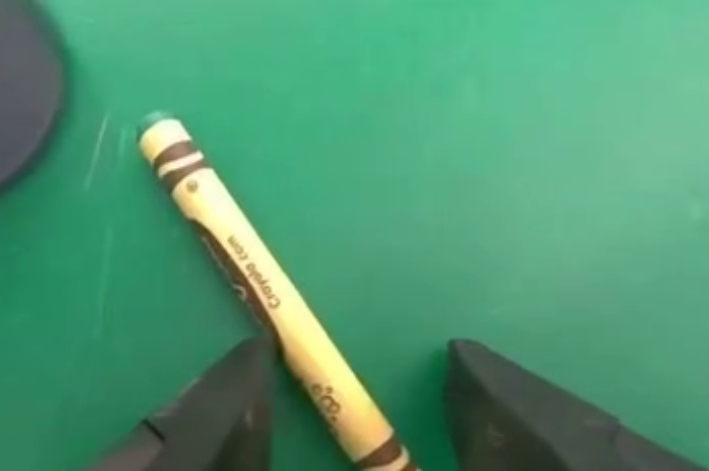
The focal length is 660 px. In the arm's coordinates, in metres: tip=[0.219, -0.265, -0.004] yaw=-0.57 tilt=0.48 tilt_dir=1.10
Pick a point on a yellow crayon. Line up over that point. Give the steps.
Yellow crayon: pixel (277, 321)
Going straight down, the gripper lands at: (361, 368)
Gap right in the picture ≈ -0.014 m
Gap up in the picture ≈ 0.007 m
Picture right, in the arm's axes = (cos(yaw), sin(yaw)) = (cos(-0.57), sin(-0.57)) = (0.842, -0.540)
Picture up, in the arm's axes = (-sin(yaw), cos(yaw)) = (0.540, 0.842)
Move = gap right * picture right + gap up * picture up = -0.014 * (0.842, -0.540) + 0.007 * (0.540, 0.842) = (-0.008, 0.013) m
Target = tip + move = (0.219, -0.265) + (-0.008, 0.013) = (0.211, -0.252) m
Length of the move = sqrt((-0.008)^2 + 0.013^2) = 0.015 m
Lined up before moving (within 0.02 m)? 0.015 < 0.02, so yes
